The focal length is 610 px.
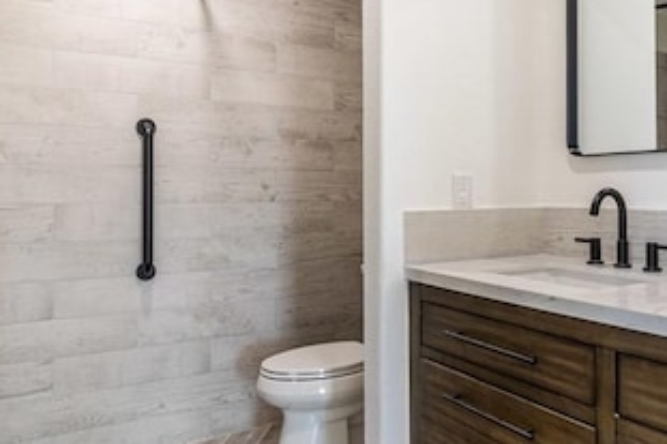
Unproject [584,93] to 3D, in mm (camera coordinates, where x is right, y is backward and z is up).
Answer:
(888, -2018, 454)

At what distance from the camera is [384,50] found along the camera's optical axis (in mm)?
1847

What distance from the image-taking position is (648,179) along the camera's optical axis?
1.80 metres

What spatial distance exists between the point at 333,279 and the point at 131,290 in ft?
3.17

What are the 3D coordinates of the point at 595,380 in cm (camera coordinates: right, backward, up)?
(57, -125, -34)

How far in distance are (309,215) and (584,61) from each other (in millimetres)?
1631

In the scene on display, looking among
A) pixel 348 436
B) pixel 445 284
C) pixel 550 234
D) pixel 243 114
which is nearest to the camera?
pixel 445 284

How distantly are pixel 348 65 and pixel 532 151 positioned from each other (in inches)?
55.0

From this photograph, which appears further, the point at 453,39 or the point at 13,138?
the point at 13,138

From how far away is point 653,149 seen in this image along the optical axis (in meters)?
1.78

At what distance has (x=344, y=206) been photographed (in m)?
3.29

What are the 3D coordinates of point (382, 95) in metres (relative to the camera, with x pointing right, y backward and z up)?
(0.16, -1.85, 0.39)

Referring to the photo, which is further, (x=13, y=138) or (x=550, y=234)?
(x=13, y=138)

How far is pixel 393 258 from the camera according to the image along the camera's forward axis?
1.88 m

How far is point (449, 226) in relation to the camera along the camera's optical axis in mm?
1962

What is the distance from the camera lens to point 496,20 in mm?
2044

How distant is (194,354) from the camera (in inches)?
117

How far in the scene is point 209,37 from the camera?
2.96 metres

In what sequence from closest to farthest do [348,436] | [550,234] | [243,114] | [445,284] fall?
1. [445,284]
2. [550,234]
3. [348,436]
4. [243,114]

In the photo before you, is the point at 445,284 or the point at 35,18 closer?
the point at 445,284

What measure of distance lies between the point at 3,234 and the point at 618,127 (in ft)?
7.81

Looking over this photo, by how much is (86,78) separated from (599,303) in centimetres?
234

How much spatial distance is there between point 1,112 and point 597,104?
230cm
